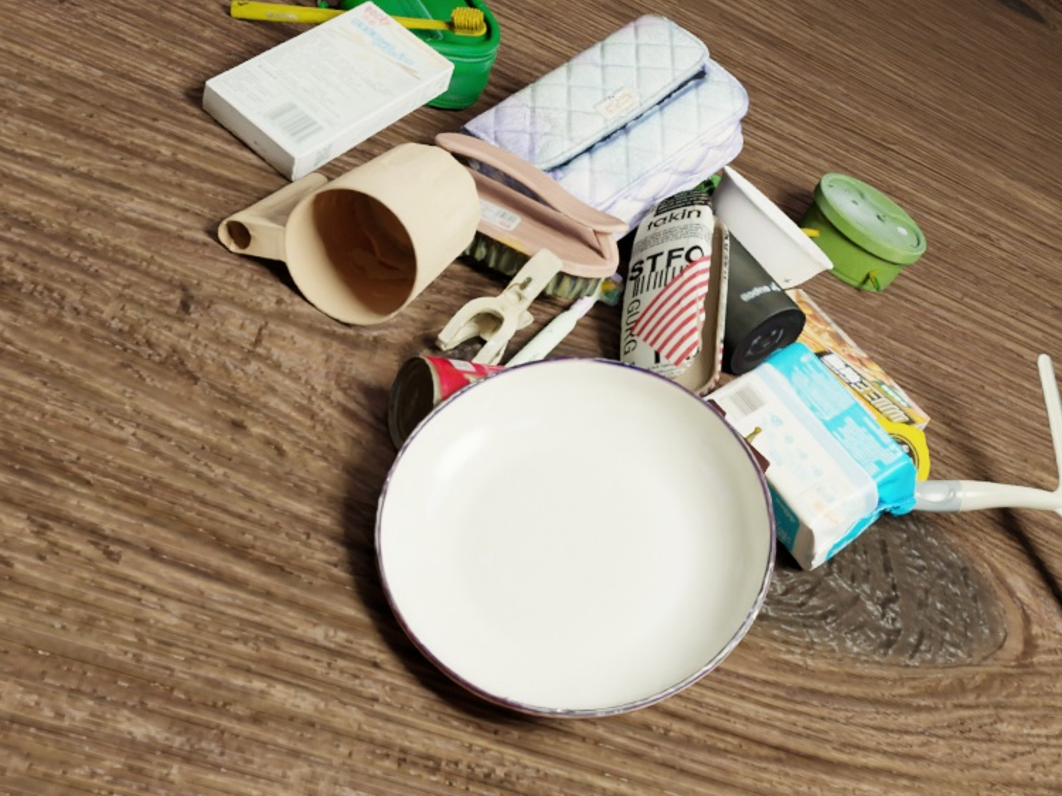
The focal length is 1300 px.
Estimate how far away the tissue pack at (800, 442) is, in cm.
82.2
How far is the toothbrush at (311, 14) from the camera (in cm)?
96.2
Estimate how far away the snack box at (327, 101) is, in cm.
89.0
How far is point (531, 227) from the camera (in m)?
0.83
